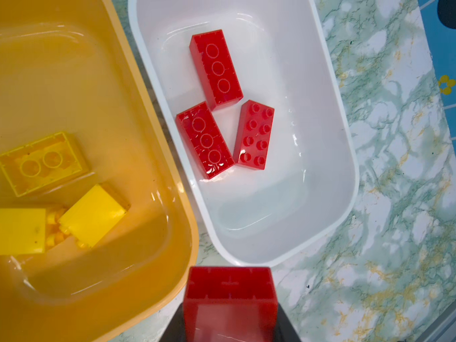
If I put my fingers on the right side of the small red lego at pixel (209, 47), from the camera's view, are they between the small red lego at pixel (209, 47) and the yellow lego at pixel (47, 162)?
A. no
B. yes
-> A
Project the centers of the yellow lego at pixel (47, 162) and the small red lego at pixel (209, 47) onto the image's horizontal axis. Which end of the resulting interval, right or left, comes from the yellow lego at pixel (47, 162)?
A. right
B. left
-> B
